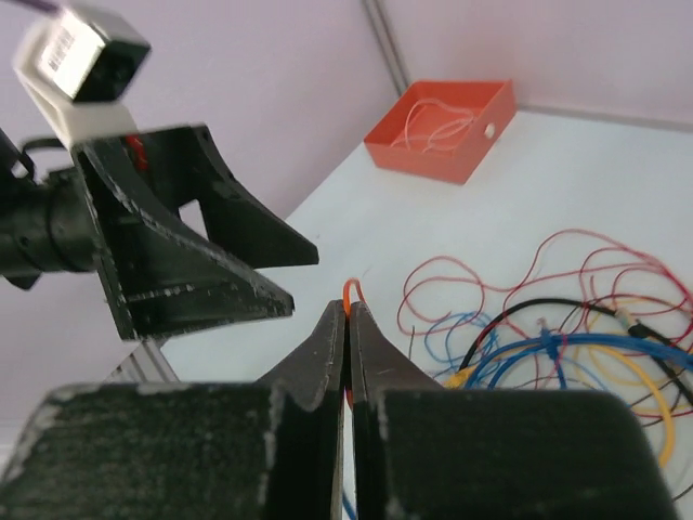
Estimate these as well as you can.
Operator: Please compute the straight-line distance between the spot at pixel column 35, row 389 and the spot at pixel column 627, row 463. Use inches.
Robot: about 34.0 inches
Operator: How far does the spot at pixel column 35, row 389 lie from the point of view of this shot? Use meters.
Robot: about 0.681 meters
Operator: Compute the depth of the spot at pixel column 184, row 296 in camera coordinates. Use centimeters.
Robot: about 21.4 centimeters
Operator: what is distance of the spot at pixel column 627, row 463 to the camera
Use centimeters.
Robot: about 3.0 centimeters
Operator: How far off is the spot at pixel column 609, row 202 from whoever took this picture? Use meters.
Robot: about 0.537 meters
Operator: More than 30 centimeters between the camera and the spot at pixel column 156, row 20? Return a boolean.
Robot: true
